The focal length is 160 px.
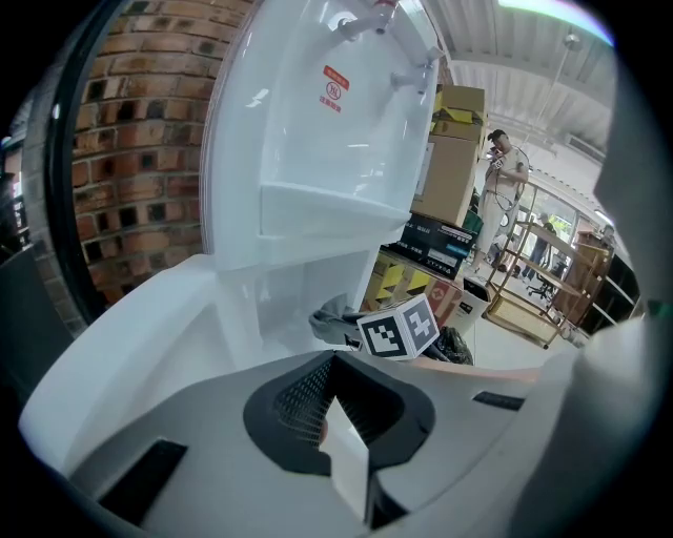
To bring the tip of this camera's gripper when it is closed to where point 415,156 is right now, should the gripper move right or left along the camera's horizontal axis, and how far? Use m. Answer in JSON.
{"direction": "right", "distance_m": 0.123}

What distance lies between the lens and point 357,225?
0.135 m

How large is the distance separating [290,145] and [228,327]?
155mm

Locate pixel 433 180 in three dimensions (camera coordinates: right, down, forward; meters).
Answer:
(0.250, -0.225, 0.345)

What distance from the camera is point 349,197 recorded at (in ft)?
0.337

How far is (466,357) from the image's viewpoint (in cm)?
41.8

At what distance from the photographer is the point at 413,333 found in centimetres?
18.2

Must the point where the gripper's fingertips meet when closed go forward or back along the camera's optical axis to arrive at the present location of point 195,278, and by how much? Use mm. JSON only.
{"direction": "back", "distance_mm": 34}

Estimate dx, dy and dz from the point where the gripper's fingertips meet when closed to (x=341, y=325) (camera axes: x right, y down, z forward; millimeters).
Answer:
(-1, 57, 177)

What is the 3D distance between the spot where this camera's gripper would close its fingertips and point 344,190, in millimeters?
154

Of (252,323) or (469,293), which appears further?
(469,293)

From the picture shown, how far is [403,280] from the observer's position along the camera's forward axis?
0.469m

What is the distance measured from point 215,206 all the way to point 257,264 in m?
0.045

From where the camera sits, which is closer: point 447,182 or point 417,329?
point 417,329

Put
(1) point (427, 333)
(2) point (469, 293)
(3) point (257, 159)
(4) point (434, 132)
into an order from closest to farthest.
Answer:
(3) point (257, 159), (1) point (427, 333), (4) point (434, 132), (2) point (469, 293)

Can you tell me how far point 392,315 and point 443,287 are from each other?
314 millimetres

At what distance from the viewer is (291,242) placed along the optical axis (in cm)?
11.0

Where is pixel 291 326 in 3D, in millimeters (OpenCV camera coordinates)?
(-140, 184, 461)

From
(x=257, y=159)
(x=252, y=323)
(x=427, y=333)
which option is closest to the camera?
(x=257, y=159)

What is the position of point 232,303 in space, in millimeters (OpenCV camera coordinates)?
(-83, 29, 112)

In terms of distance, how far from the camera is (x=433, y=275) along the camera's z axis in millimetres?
422

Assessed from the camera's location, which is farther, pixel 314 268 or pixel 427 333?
pixel 314 268

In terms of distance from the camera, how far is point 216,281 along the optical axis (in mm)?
88

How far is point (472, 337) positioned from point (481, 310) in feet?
0.622

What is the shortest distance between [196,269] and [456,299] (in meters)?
0.529

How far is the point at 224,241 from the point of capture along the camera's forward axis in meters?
0.081

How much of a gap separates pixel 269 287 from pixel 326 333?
164mm
